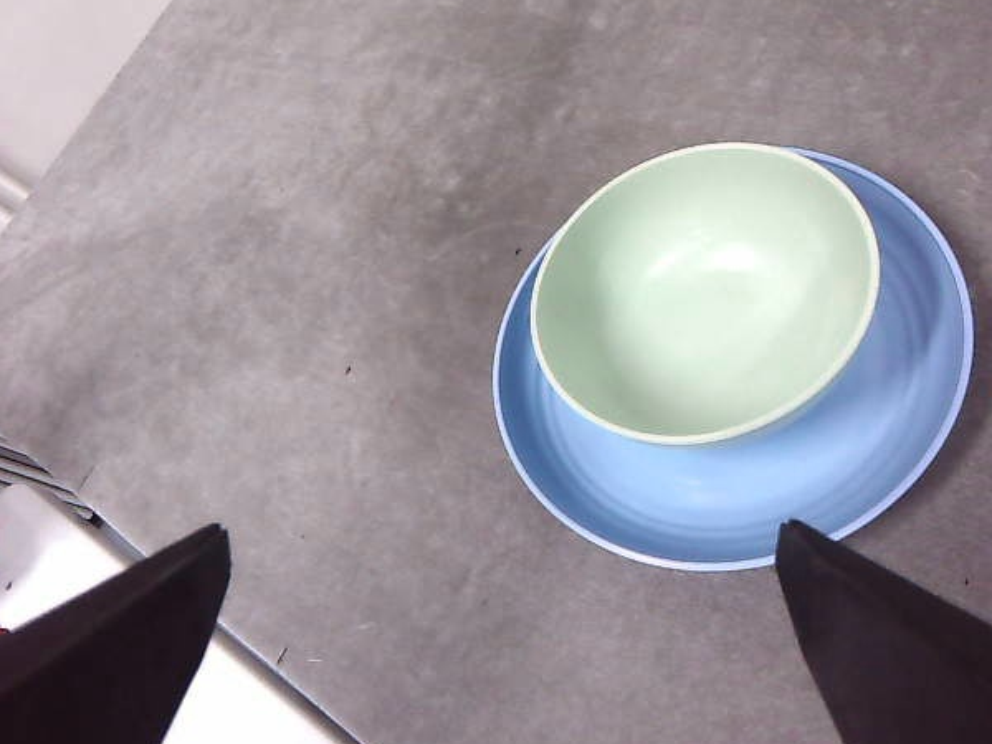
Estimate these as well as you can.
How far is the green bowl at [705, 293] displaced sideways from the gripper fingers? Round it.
Right by 10 cm.
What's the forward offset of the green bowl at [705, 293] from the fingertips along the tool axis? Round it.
24 cm.
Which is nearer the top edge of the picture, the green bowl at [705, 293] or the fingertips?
The green bowl at [705, 293].
